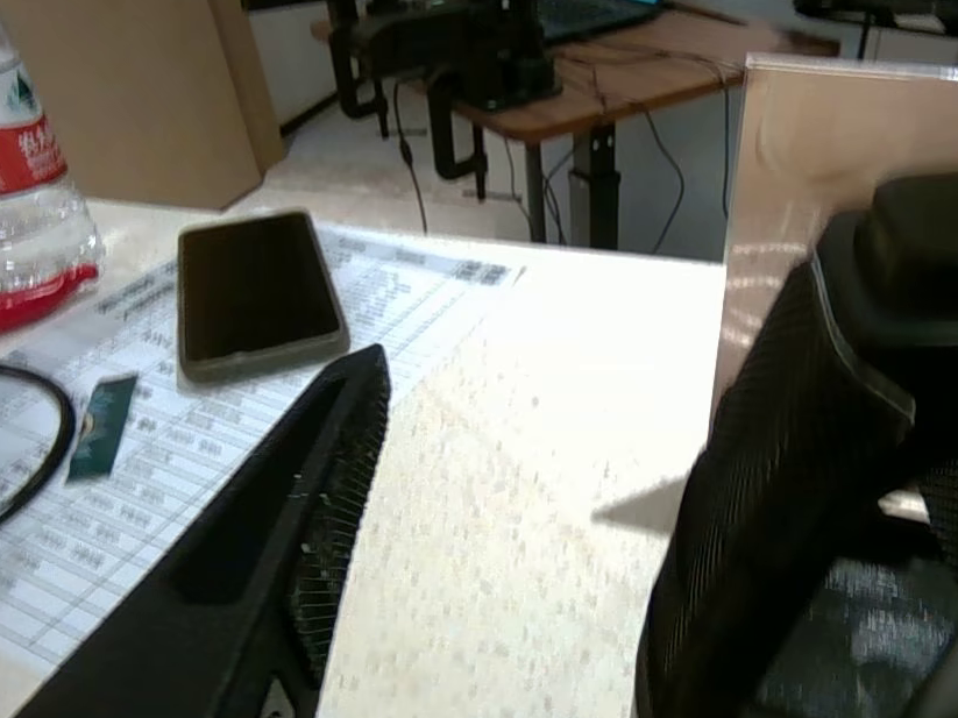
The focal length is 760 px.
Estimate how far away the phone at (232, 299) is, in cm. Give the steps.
True size ≈ 7.7 cm
Edges: (178, 311), (330, 280)
Size in pixels = √((330 − 178)² + (311 − 280)²) = 155 px
Depth = focal length × true size / size in pixels = 760 × 7.7 / 155 = 37.8 cm
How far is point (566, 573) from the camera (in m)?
0.27
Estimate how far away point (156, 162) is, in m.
2.07
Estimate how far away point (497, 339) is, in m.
0.38
